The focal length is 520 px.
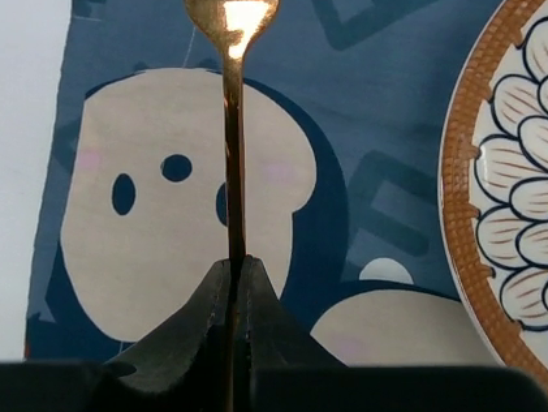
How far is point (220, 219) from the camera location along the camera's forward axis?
23.5 cm

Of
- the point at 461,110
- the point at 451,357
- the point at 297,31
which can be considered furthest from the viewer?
the point at 297,31

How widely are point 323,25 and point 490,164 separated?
0.305ft

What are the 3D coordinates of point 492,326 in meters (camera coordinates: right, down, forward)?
(0.074, 0.041, 0.175)

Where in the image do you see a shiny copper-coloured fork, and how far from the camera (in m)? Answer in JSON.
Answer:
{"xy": [233, 4], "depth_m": 0.121}

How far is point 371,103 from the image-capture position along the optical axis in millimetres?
218

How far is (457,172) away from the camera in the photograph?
0.18 m

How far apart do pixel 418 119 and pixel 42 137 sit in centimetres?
18.8

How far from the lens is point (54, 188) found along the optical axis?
261 millimetres

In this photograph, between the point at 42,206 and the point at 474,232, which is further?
the point at 42,206

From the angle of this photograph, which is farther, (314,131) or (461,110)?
(314,131)

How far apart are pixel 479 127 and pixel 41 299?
22.1 centimetres

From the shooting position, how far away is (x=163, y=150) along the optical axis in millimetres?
244

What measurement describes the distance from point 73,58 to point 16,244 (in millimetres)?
102

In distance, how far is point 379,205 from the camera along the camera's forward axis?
21.6cm

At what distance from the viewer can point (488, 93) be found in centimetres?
18.4

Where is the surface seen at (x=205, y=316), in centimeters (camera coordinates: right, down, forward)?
(-1.3, 2.1, 9.9)

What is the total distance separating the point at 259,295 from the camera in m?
0.11
